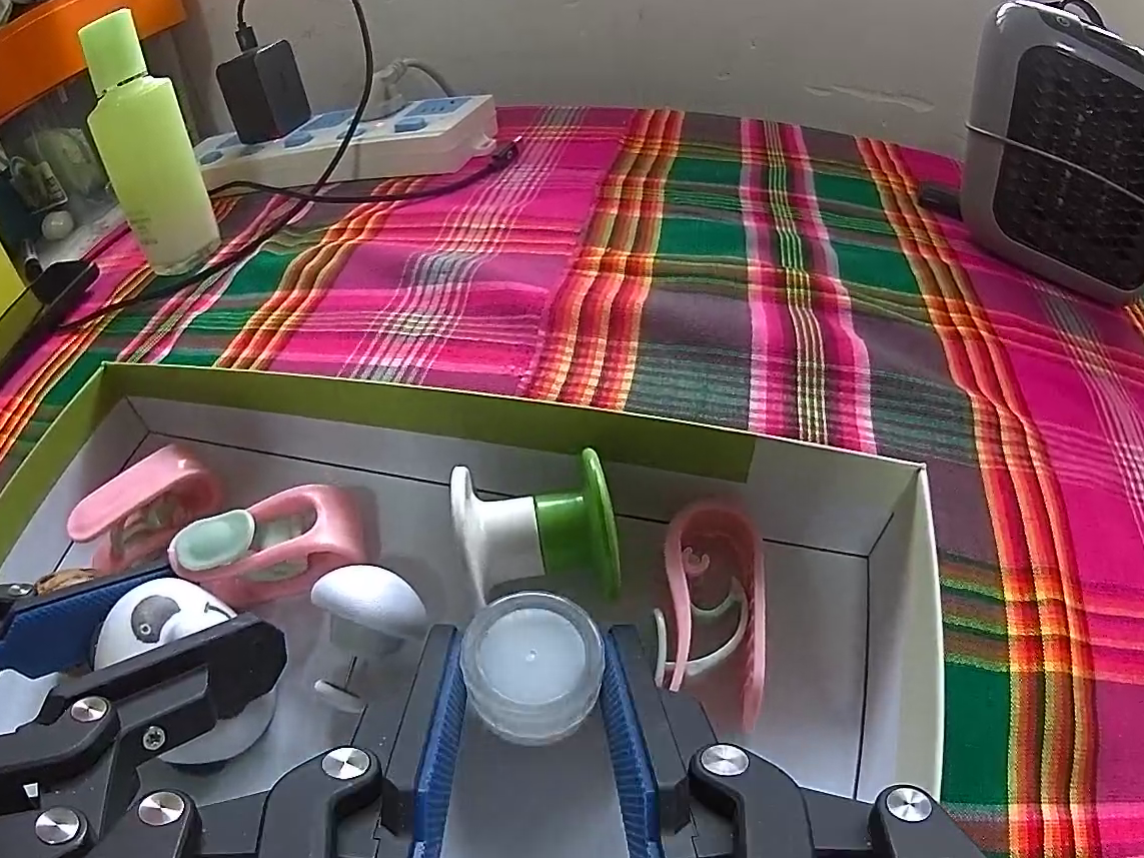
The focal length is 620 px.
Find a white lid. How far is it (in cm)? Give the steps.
Pixel: (532, 652)
Edges: (532, 592), (532, 744)
Size in the image = 744 - 592 = 152 px
Real size ≈ 3.0 cm
Depth = focal length · real size / size in the image = 620 · 3.0 / 152 = 12.2 cm
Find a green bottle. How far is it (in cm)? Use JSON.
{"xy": [138, 128], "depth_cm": 22.3}
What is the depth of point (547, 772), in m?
0.117
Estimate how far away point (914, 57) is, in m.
0.304
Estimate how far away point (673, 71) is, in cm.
38.7
